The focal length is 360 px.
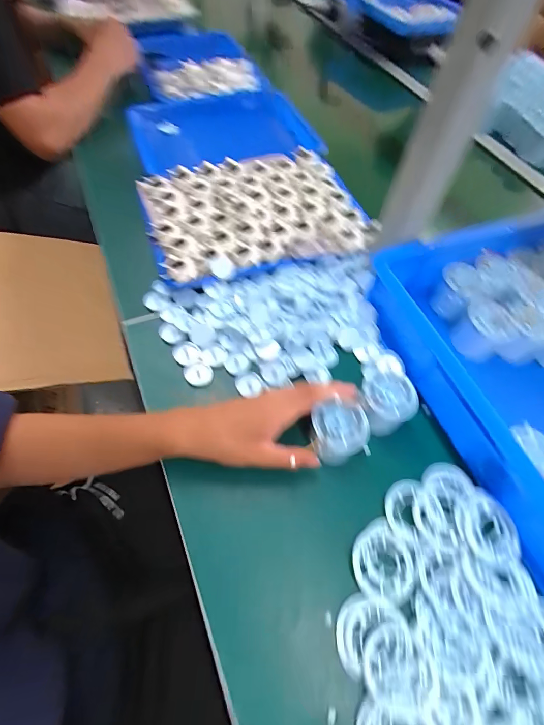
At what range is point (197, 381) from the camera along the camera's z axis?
0.432m

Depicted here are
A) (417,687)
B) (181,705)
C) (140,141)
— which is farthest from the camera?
(140,141)

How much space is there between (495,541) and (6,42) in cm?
93.8

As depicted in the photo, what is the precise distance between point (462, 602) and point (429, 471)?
0.388 ft

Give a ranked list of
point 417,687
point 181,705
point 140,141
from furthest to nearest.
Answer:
1. point 140,141
2. point 181,705
3. point 417,687

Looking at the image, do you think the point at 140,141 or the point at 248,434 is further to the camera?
the point at 140,141

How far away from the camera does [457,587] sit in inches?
12.61

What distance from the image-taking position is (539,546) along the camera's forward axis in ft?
1.081

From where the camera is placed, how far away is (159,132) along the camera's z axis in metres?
0.729

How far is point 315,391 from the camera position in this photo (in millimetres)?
346

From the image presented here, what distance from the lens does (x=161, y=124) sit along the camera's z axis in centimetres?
70.9

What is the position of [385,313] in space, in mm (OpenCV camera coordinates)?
(147, -64, 464)

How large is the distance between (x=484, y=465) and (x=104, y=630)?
0.452 m

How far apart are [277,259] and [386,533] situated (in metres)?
0.370

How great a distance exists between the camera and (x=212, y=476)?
38.2 cm

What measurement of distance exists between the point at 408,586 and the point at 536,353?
0.320 m

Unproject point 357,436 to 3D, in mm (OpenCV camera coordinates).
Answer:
(85, 74, 357)

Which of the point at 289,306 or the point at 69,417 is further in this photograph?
the point at 289,306

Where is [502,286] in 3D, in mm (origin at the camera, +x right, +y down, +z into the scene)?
(298, -99, 464)

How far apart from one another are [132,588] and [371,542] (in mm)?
289

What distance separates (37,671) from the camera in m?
0.308

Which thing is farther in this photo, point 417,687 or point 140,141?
point 140,141

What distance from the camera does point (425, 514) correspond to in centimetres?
35.6
